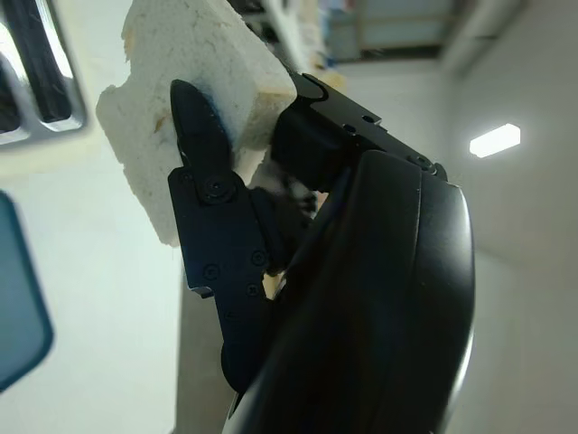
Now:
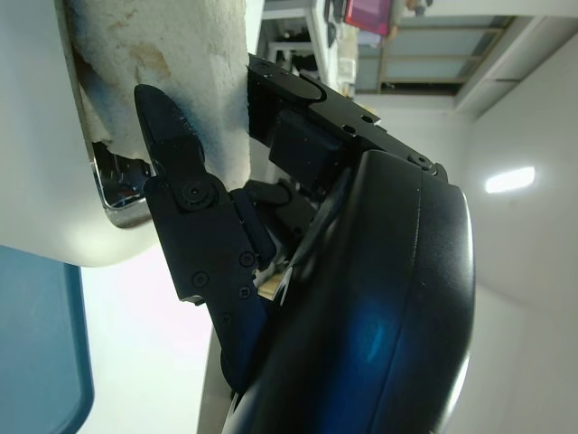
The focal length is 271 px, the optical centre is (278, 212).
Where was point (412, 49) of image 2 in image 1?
[388, 12]
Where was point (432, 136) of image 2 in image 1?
[415, 101]
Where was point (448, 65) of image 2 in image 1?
[426, 26]
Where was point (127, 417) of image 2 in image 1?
[95, 360]
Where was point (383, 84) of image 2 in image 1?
[363, 52]
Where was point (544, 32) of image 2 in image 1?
out of view
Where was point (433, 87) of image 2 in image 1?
[413, 50]
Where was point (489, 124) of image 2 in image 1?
[471, 83]
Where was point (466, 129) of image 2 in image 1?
[449, 91]
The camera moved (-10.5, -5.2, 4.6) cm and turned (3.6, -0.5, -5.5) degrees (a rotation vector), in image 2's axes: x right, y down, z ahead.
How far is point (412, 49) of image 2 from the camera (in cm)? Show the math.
Same point in image 1: (388, 12)
Lens distortion: small
With the camera's turn undone = (388, 12) rotated by (-3.6, 0.5, 5.5) degrees = (403, 47)
Shift in x = 403 − 412 = -9 px, too small to triangulate
Depth ≈ 410.5 cm
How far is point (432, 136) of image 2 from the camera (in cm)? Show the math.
Same point in image 1: (415, 101)
Lens distortion: small
With the camera's turn undone = (415, 101) rotated by (-3.6, 0.5, 5.5) degrees = (424, 133)
Shift in x = 424 − 432 = -8 px, too small to triangulate
Depth ≈ 454.7 cm
